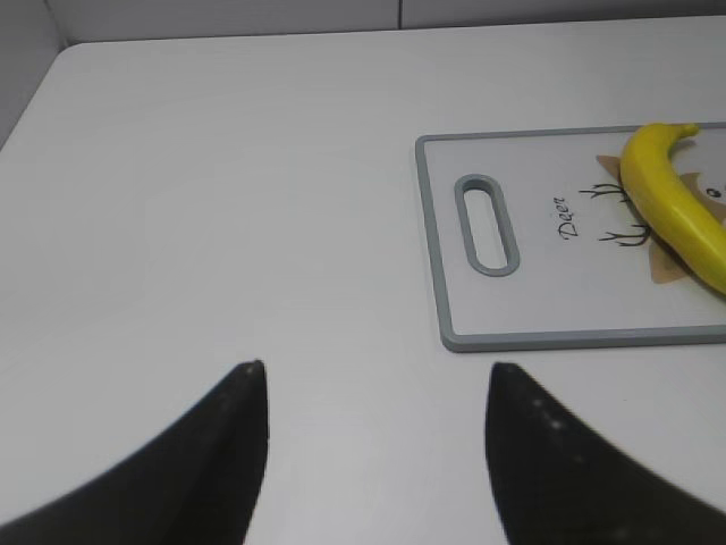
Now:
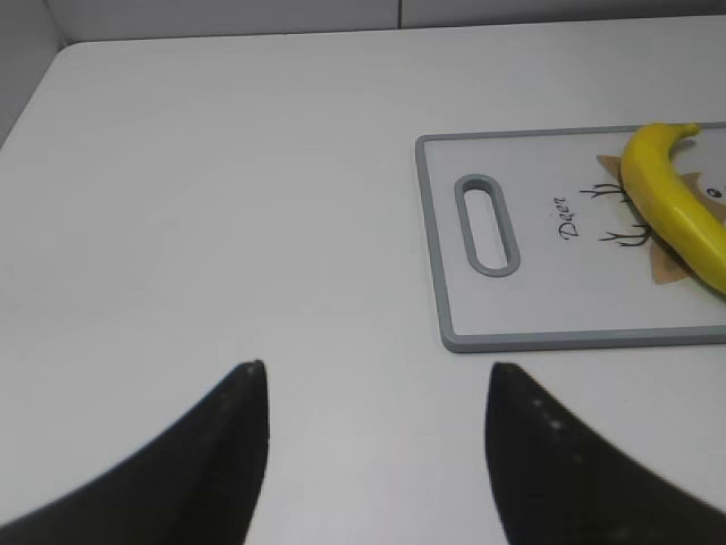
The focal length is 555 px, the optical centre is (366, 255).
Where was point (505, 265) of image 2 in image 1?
[505, 264]
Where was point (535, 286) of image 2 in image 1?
[535, 286]
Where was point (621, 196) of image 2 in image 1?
[620, 196]
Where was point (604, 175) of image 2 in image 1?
[603, 175]
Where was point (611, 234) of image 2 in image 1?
[611, 234]
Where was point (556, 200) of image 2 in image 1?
[555, 200]
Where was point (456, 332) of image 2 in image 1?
[456, 331]
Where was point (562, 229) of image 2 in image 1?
[561, 229]
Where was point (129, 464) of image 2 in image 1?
on the gripper
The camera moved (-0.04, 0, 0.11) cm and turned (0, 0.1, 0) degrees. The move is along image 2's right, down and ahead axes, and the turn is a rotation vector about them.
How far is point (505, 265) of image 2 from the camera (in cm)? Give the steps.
In image 1: (505, 264)
Lens distortion: small
Corrected for the turn = (505, 264) rotated by (0, -0.1, 0) degrees = (504, 264)
Disparity in x = 504 - 505 = -1 px, too small to triangulate
Estimated depth ~ 42.4 cm
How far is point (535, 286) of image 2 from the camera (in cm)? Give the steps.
In image 1: (535, 286)
Lens distortion: small
Corrected for the turn = (535, 286) rotated by (0, -0.1, 0) degrees = (534, 286)
Disparity in x = 534 - 535 = -1 px, too small to triangulate
Estimated depth ~ 40.7 cm
